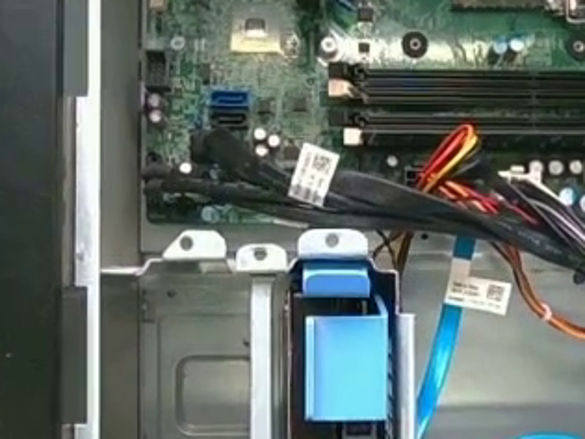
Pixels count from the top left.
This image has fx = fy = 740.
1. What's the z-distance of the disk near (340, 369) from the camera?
Somewhere near 18.3 cm.
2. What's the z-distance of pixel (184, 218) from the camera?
Somewhere near 32.8 cm.
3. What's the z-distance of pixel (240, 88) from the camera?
Somewhere near 33.0 cm.
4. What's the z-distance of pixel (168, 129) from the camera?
Somewhere near 32.9 cm.
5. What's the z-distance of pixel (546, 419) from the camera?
Somewhere near 33.6 cm.
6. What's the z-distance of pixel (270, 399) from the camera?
Somewhere near 18.7 cm.
